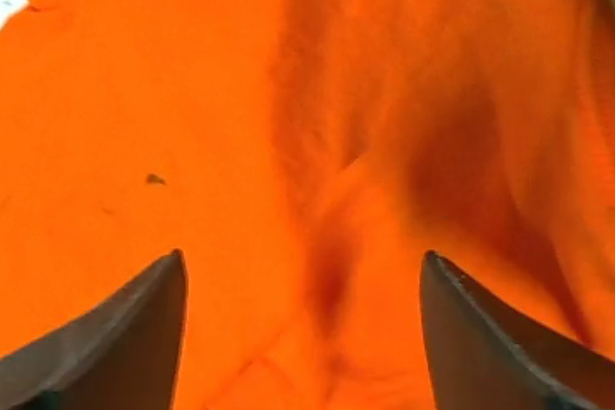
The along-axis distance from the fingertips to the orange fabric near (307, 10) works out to 15 centimeters.
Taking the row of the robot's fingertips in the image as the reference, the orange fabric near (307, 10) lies above it.
